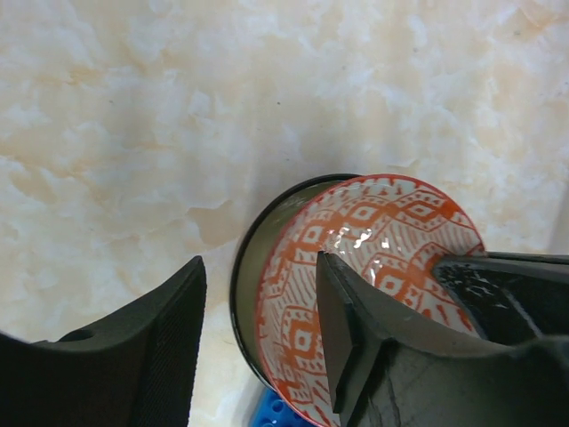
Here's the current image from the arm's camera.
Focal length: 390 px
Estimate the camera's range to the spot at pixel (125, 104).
The camera is 23.6 cm from the spot at pixel (125, 104).
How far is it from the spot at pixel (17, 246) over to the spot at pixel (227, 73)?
Approximately 16.9 cm.
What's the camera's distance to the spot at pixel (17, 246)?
It's about 21.8 cm away.
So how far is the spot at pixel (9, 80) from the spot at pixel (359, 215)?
I'd say 21.5 cm.
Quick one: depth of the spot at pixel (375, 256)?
It's roughly 19.0 cm from the lens.
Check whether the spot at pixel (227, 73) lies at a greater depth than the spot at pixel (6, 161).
yep
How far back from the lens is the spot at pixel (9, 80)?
It's 21.6 cm away.
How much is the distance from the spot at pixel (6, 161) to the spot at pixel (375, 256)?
Straight line: 21.5 cm.
